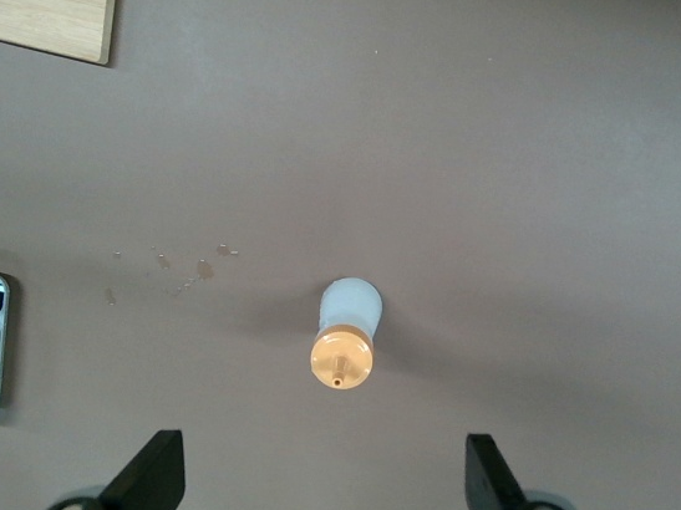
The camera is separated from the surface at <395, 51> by 51 cm.
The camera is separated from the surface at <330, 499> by 61 cm.
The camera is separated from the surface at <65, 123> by 55 cm.
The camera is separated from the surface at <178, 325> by 58 cm.
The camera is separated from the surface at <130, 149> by 55 cm.
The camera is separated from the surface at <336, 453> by 60 cm.
